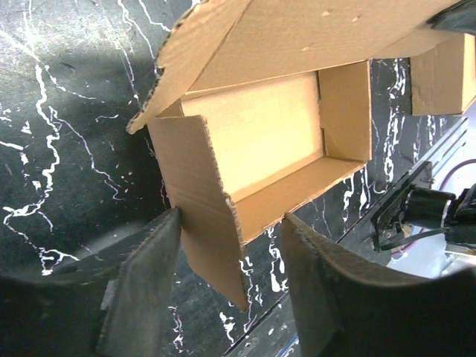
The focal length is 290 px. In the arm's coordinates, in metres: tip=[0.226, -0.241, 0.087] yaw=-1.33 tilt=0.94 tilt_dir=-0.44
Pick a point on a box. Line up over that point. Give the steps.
Box: pixel (443, 72)
Where the gripper would land: (163, 192)
Error right in the picture ≈ 0.389 m
Error up in the picture ≈ 0.116 m
Picture right, in the arm's axes = (cos(yaw), sin(yaw)) = (cos(-1.33), sin(-1.33)) = (0.238, -0.971)
Picture up, in the arm's axes = (-sin(yaw), cos(yaw)) = (0.971, 0.238)
Move = error right * picture right + error up * picture up = 0.389 * (0.238, -0.971) + 0.116 * (0.971, 0.238) = (0.205, -0.350) m
Target = tip + move = (0.226, -0.241) + (0.205, -0.350) = (0.431, -0.591) m
Length of the move = sqrt(0.205^2 + (-0.350)^2) = 0.406 m
Lined up to begin with (within 0.02 m)? 0.406 >= 0.02, so no
